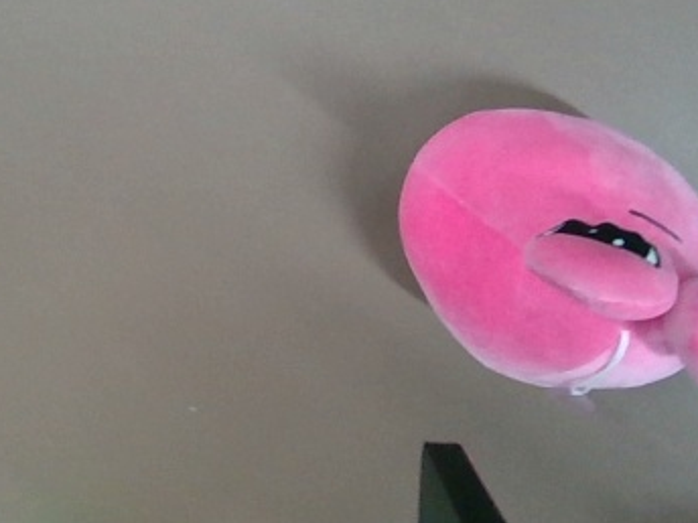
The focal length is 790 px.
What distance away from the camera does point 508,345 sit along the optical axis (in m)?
0.439

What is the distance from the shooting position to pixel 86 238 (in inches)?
21.72

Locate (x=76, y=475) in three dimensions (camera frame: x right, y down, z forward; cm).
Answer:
(-21.7, 17.1, 61.7)

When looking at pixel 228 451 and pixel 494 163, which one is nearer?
pixel 494 163

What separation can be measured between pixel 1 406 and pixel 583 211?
0.457 meters

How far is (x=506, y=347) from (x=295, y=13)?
24.4 cm

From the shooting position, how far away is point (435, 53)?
1.660 feet

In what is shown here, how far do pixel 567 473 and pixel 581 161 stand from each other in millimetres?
274

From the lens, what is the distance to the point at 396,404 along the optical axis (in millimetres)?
588

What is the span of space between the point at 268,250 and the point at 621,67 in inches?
10.09

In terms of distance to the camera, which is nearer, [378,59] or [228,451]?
[378,59]

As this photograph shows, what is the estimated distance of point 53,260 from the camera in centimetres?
55.8

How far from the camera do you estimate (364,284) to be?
559 mm

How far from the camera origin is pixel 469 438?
0.595 m

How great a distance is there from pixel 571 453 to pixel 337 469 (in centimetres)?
16.7

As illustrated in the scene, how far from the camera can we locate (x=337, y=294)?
22.13 inches

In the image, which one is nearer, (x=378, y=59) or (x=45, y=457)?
(x=378, y=59)

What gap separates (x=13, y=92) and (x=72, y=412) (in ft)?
0.821

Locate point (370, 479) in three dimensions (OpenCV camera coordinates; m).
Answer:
(0.014, 0.161, 0.609)

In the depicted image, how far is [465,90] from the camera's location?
514 mm

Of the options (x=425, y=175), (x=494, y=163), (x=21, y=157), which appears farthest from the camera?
(x=21, y=157)

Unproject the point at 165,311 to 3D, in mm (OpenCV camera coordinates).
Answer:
(-135, 36, 569)

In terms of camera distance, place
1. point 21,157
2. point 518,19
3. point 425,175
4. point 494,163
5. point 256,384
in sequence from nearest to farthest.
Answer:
1. point 494,163
2. point 425,175
3. point 518,19
4. point 21,157
5. point 256,384
